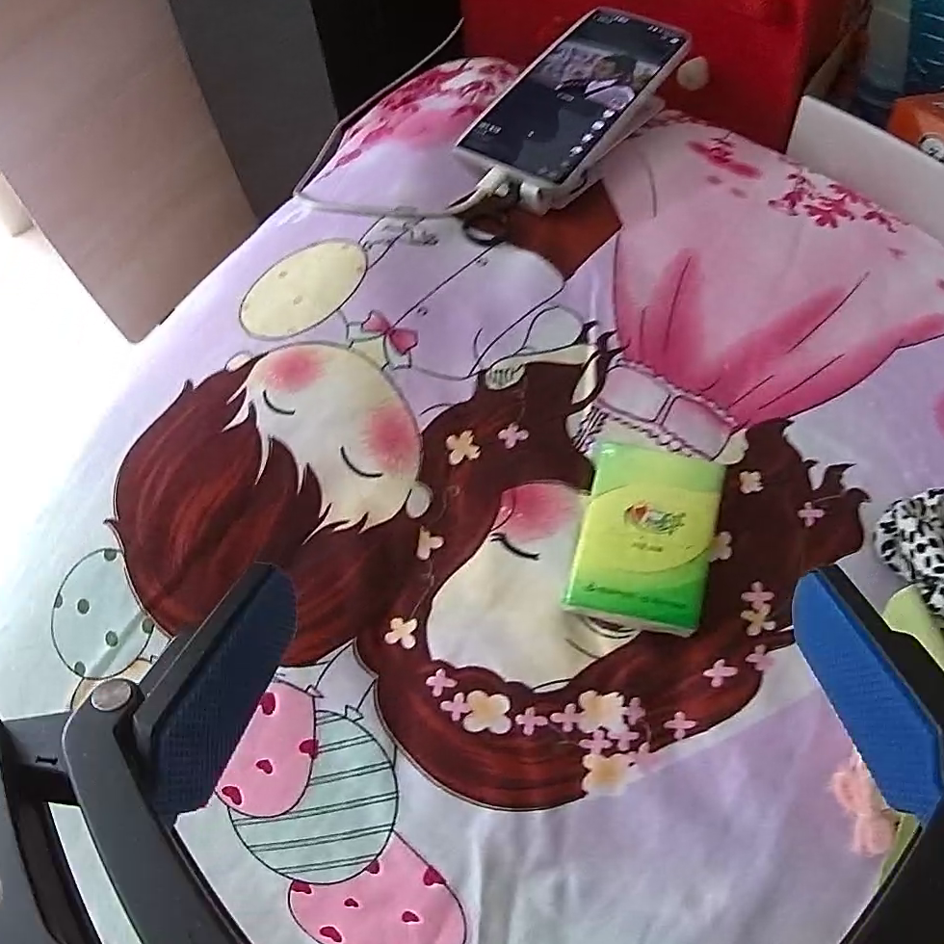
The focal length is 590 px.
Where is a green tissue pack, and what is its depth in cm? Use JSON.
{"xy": [644, 537], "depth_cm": 20.1}
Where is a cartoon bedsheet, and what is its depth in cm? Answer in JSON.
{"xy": [371, 490], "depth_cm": 22.8}
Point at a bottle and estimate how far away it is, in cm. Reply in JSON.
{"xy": [939, 8], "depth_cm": 37.2}
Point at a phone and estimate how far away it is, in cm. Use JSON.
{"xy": [571, 93], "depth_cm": 31.8}
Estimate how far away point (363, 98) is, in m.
0.469
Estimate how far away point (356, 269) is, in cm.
26.9
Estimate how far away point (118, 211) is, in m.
0.626
